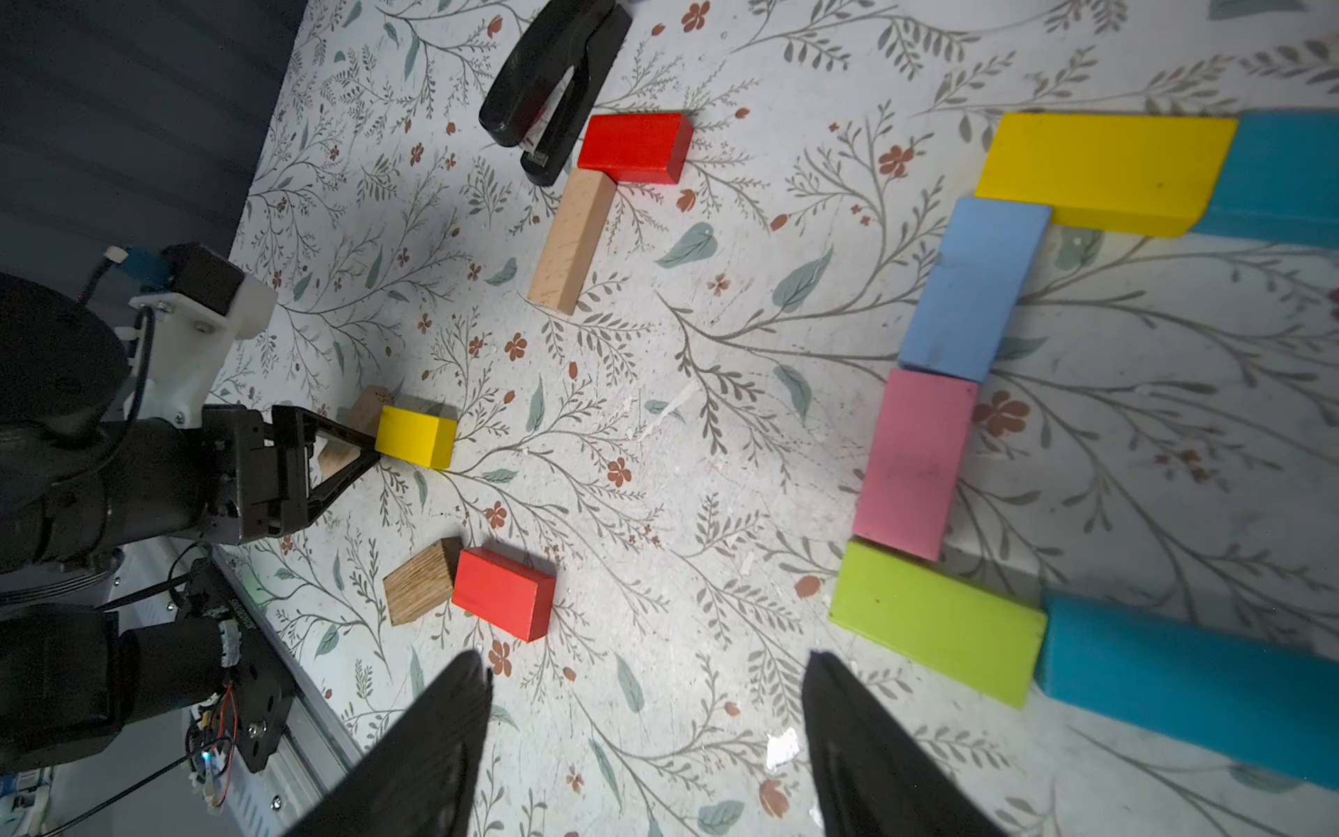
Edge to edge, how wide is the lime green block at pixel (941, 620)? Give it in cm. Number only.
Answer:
3.0
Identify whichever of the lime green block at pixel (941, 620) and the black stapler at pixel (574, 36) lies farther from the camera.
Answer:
black stapler
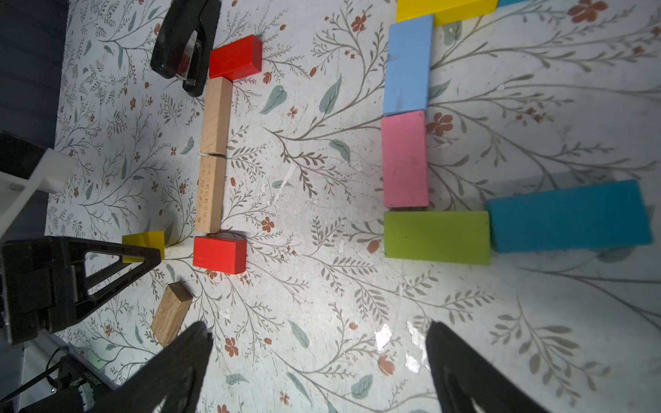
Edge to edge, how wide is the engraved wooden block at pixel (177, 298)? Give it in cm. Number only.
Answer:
3.3
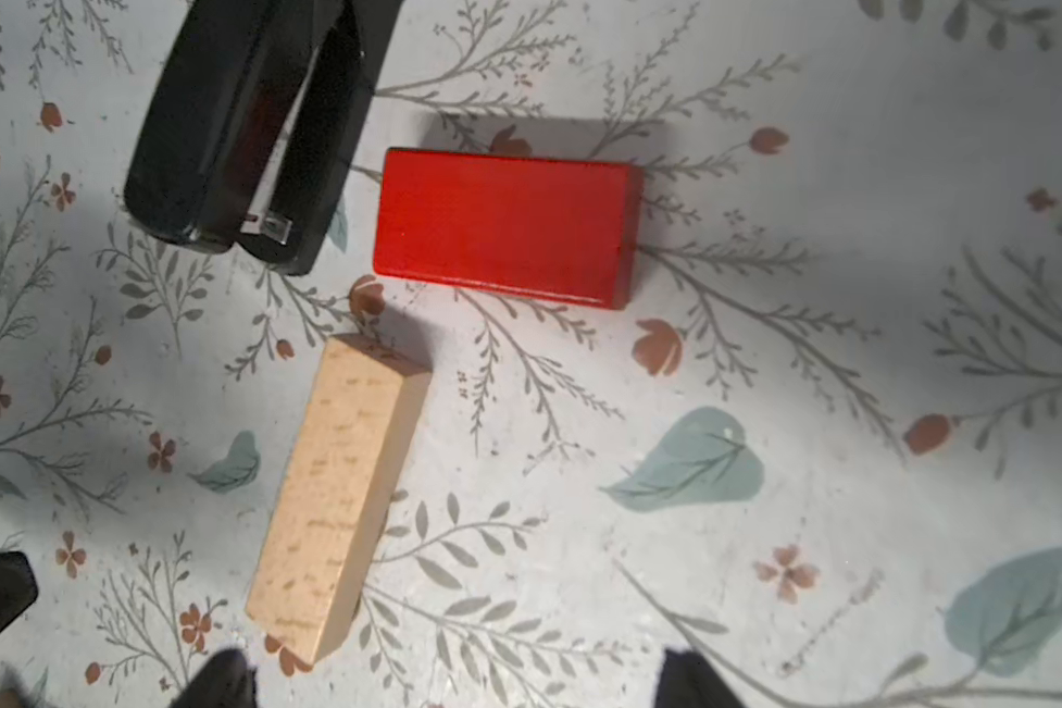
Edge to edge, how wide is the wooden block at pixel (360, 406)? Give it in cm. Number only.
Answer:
2.8
